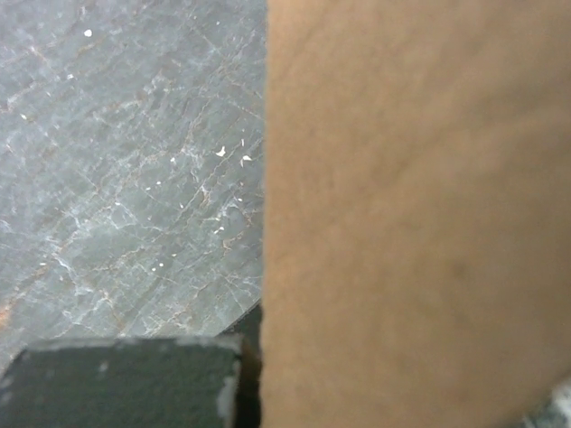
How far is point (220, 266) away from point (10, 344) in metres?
0.180

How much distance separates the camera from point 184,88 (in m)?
0.402

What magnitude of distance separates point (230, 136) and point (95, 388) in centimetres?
36.6

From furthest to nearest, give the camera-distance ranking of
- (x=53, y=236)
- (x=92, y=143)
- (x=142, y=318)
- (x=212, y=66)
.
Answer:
(x=212, y=66) > (x=92, y=143) > (x=53, y=236) > (x=142, y=318)

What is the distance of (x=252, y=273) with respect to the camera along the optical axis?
1.130 ft

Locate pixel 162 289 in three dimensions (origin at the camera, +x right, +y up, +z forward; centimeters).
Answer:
(-10.5, -6.5, 34.2)

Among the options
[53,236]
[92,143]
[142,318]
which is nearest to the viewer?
[142,318]

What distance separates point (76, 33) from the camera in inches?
16.70

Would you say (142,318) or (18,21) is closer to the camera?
(142,318)

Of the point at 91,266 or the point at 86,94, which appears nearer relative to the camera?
the point at 91,266

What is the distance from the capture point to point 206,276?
1.129 feet

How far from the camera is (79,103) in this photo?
0.399 m

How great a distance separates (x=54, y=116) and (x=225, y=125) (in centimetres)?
16.8

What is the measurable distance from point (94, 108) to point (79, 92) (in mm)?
25

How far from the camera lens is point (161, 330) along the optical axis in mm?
332

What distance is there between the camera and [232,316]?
0.334m

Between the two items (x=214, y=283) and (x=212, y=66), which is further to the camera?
(x=212, y=66)

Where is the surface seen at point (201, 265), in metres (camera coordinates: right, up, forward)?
(-0.074, -0.045, 0.348)

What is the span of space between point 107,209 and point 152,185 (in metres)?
0.044

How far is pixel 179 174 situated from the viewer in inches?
14.71

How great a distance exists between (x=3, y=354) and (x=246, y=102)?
0.304 m

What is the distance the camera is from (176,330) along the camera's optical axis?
331 mm

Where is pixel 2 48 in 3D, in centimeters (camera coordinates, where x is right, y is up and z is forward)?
(-29.2, 17.2, 42.0)
